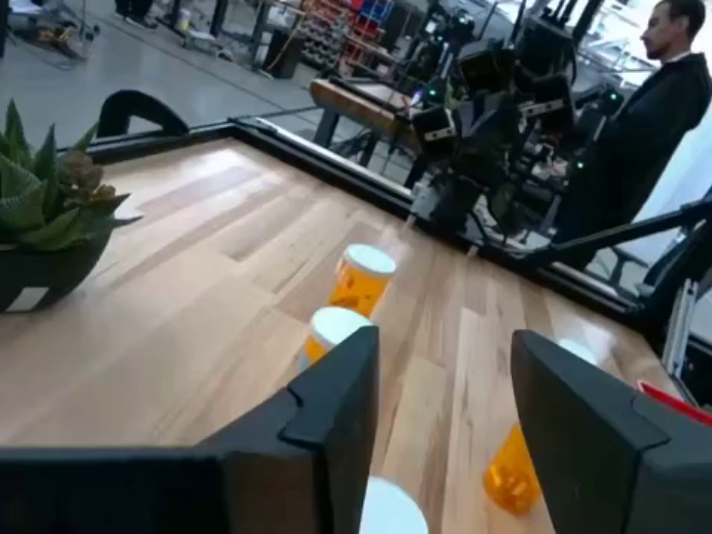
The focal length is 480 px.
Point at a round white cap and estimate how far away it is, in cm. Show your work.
Location: (361, 254)
Endpoints: (345, 248), (395, 269)
Apparent span = sqrt((395 - 345)^2 + (269 - 248)^2) = 54 px
Real span ≈ 4.5 cm
Distance from the camera = focal length * real span / apparent span = 480 * 4.5 / 54 = 40.0 cm
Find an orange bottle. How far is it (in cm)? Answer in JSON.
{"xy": [512, 487], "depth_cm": 31.8}
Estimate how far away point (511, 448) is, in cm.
32.1
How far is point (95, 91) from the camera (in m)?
3.12
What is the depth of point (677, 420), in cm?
6.6
